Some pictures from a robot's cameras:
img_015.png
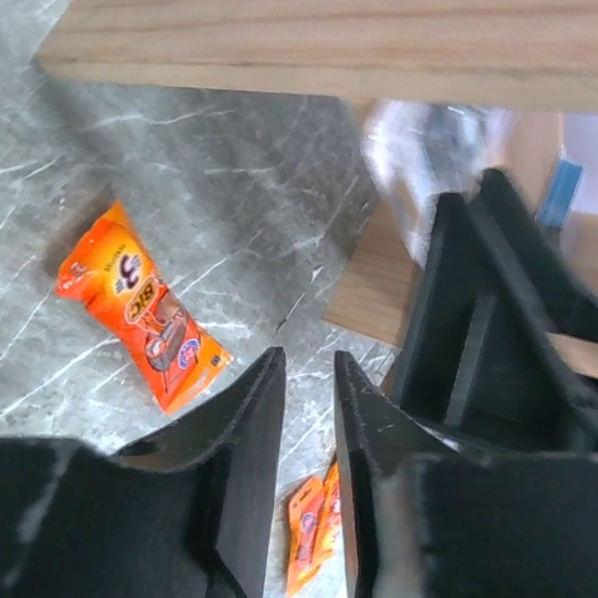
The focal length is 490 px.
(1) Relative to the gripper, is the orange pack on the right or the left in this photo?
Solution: left
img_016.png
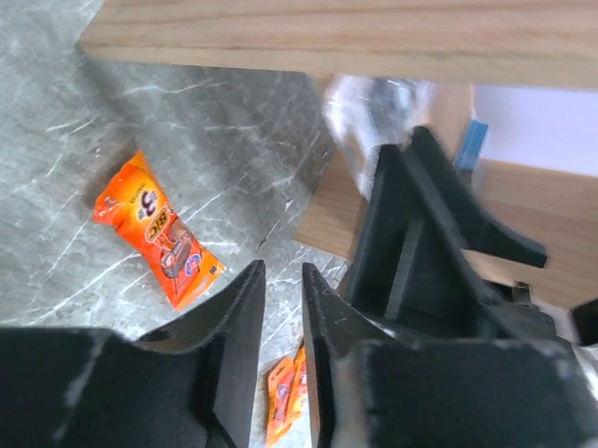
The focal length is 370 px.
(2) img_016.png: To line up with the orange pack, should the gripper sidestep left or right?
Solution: left
